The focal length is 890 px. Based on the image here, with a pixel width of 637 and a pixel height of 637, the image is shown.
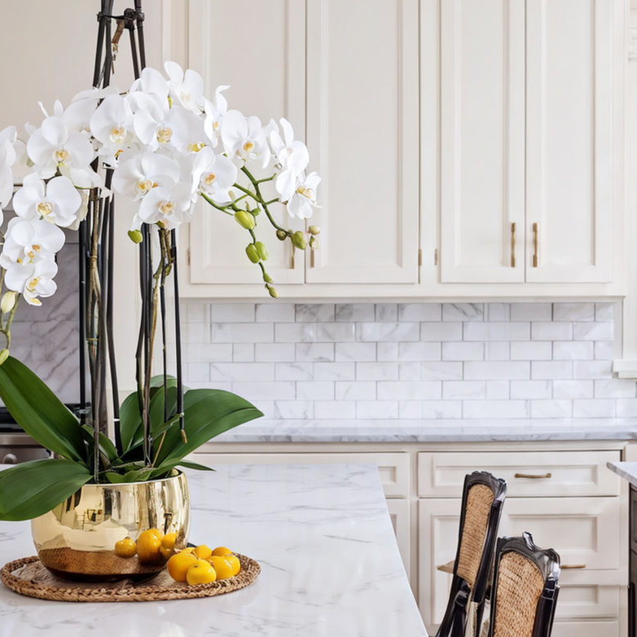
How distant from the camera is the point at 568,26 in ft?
11.0

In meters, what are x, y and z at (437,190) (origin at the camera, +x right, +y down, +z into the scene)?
(0.45, -0.49, 3.37)

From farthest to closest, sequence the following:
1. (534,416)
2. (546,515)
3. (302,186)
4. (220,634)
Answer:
(534,416), (546,515), (302,186), (220,634)

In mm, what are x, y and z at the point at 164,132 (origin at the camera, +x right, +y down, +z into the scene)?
(-201, -244, 1157)

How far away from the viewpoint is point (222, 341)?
3.72 metres

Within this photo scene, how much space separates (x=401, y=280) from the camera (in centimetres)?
336

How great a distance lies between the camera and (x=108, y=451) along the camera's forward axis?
4.42 ft

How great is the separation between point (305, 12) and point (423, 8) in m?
0.45

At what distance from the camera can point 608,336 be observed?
3.75 meters

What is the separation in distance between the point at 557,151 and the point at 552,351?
857 mm

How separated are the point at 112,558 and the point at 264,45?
2500mm

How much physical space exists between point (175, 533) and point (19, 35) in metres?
2.56

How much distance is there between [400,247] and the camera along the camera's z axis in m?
3.36

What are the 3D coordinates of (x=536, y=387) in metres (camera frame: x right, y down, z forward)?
(0.91, 0.29, 3.72)

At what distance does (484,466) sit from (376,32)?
1665 mm

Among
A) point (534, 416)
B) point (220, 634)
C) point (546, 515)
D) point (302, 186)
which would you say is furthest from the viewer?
point (534, 416)

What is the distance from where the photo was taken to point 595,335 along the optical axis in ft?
12.3

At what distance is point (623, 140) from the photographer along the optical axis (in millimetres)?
3366

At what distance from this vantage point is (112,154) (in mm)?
1156

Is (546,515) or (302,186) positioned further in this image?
(546,515)

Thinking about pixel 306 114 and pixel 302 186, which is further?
pixel 306 114

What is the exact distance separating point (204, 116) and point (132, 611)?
0.69 m

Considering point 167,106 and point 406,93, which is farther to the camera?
point 406,93
